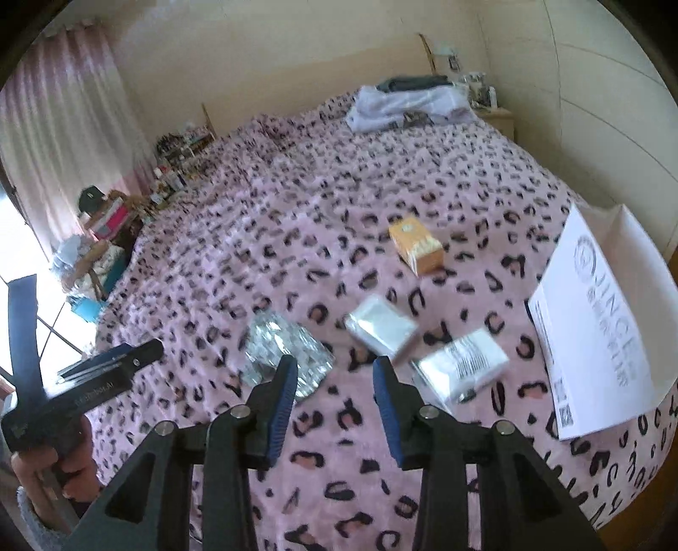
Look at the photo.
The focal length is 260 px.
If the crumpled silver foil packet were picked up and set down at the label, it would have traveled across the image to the right.
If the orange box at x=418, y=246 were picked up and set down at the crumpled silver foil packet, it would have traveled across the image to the left.
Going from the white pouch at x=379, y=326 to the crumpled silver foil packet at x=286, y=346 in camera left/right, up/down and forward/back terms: 0.12 metres left, 0.03 metres down and 0.02 metres forward.
